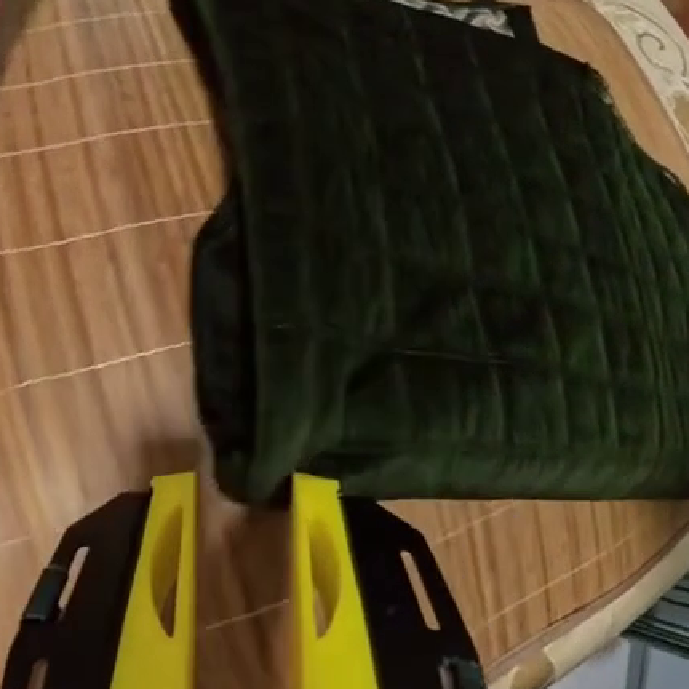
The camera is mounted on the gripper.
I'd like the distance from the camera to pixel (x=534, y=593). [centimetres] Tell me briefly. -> Looks like 30.0cm.
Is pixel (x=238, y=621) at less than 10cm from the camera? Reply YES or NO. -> NO
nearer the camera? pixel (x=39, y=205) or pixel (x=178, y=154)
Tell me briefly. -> Pixel (x=39, y=205), I think.
